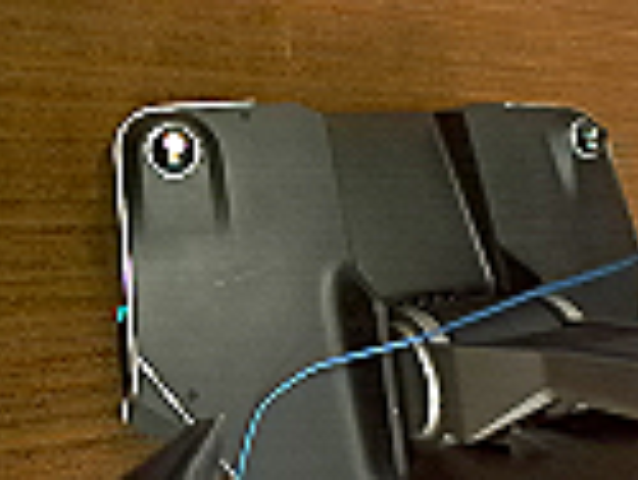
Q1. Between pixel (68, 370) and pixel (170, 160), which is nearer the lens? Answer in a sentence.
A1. It looks like pixel (170, 160) is nearer.

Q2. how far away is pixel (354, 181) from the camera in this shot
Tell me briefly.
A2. Estimated at 56.0 centimeters.

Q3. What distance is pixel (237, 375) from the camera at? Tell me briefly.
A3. Approximately 42.3 centimeters.

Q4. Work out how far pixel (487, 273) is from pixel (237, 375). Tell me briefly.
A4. Just about 32.8 centimeters.

